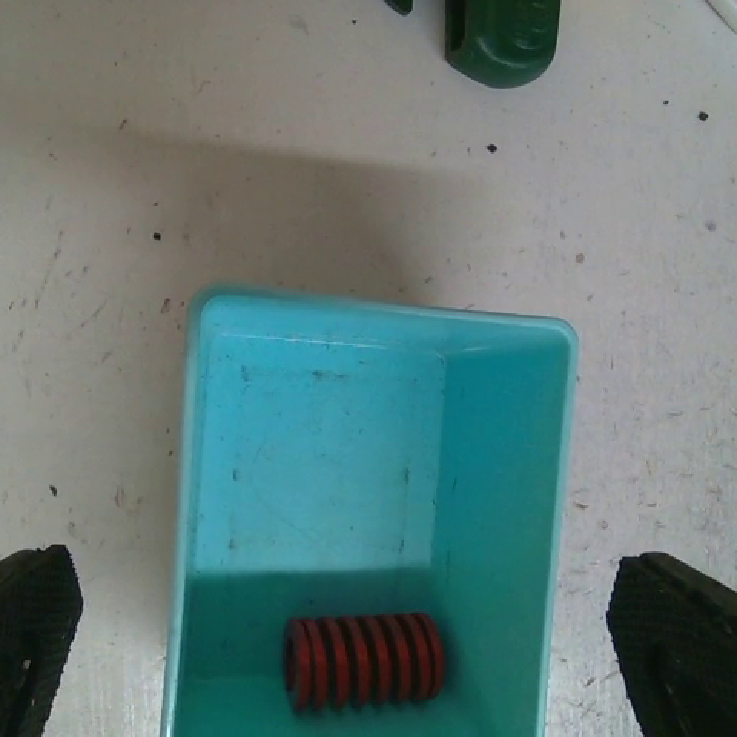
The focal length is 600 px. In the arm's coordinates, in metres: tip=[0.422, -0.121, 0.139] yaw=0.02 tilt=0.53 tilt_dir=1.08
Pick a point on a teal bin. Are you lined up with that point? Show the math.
Teal bin: at (375, 449)
Spot straight below the gripper: (256, 474)
Error right in the image: about 0.045 m
Error up in the image: about 0.008 m
Image right, in the arm's axes = (cos(yaw), sin(yaw)) = (cos(0.02), sin(0.02)) = (1.000, 0.020)
Image up, in the arm's axes = (-sin(yaw), cos(yaw)) = (-0.020, 1.000)
Move = error right * image right + error up * image up = 0.045 * (1.000, 0.020) + 0.008 * (-0.020, 1.000) = (0.045, 0.009) m
Goal = tip + move = (0.422, -0.121) + (0.045, 0.009) = (0.467, -0.112) m
Length of the move = sqrt(0.045^2 + 0.009^2) = 0.046 m
Lined up (within 0.02 m)? 0.046 >= 0.02, so no
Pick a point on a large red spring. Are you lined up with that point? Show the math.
Large red spring: at (341, 660)
Spot straight below the gripper: (256, 474)
Error right in the image: about 0.025 m
Error up in the image: about -0.060 m
Image right, in the arm's axes = (cos(yaw), sin(yaw)) = (cos(0.02), sin(0.02)) = (1.000, 0.020)
Image up, in the arm's axes = (-sin(yaw), cos(yaw)) = (-0.020, 1.000)
Move = error right * image right + error up * image up = 0.025 * (1.000, 0.020) + (-0.060) * (-0.020, 1.000) = (0.026, -0.059) m
Goal = tip + move = (0.422, -0.121) + (0.026, -0.059) = (0.448, -0.180) m
Length of the move = sqrt(0.026^2 + (-0.059)^2) = 0.064 m
Lined up (within 0.02 m)? 0.064 >= 0.02, so no
